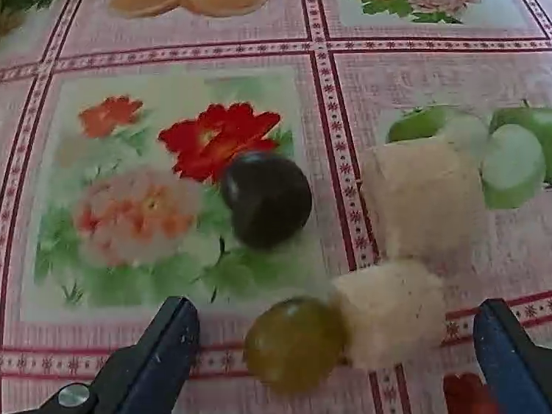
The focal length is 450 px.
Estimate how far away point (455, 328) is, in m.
0.127
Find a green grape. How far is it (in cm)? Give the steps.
Pixel: (295, 341)
Edge pixels: (260, 316), (330, 371)
Apparent size = √((330 - 260)² + (371 - 316)²) = 89 px
True size ≈ 2.2 cm
Distance from the camera = focal length × true size / apparent size = 450 × 2.2 / 89 = 11.1 cm
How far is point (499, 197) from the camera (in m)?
0.154
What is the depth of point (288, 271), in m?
0.132
